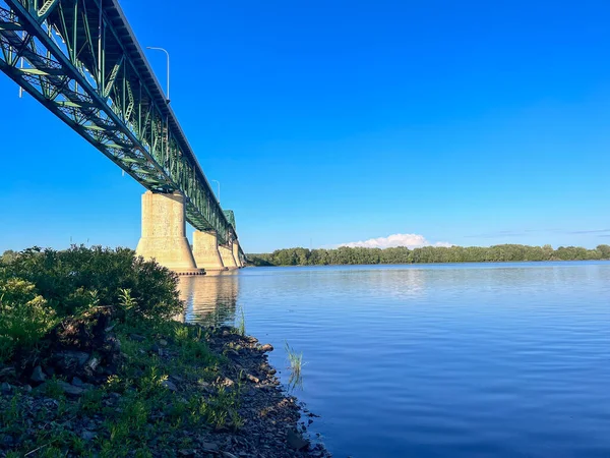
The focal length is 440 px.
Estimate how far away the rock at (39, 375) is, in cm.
733.4
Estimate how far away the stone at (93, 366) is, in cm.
810.2
